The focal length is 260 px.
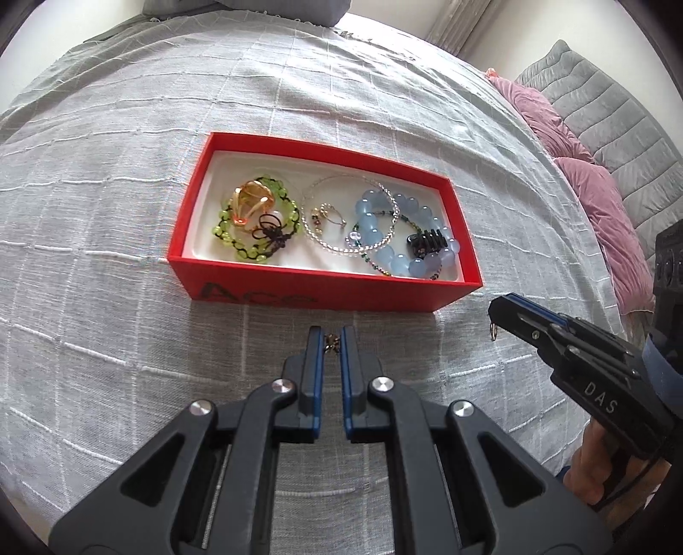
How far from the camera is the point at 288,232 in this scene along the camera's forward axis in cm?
14.6

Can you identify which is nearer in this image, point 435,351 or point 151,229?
point 151,229

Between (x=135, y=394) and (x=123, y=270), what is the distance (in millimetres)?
83

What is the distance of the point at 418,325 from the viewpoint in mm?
186

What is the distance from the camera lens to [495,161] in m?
0.330

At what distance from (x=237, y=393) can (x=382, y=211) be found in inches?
5.70

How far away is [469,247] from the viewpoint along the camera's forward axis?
0.525 feet

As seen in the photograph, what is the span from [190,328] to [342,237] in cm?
10.8

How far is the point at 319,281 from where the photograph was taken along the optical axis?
0.410 feet

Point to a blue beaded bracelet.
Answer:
[394, 259]

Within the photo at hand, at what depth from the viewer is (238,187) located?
0.481ft

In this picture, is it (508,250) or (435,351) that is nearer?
(435,351)

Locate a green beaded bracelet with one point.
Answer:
(243, 247)

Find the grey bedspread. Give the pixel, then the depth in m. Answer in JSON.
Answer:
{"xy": [127, 213], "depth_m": 0.154}

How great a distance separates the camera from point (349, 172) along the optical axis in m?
0.173

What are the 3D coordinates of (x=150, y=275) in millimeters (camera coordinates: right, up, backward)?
(-118, -4, -143)

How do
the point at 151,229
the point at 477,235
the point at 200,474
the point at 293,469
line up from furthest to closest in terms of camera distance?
the point at 477,235
the point at 151,229
the point at 293,469
the point at 200,474

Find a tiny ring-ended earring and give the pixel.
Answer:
[494,332]

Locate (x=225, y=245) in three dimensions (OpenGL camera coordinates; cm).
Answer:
(-5.5, 1.2, -13.0)

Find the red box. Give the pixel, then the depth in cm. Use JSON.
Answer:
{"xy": [316, 294], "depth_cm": 14.3}

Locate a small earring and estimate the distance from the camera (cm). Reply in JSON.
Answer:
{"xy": [328, 215], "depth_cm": 15.9}

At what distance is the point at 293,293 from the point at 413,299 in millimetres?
75

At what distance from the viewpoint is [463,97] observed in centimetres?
54.6
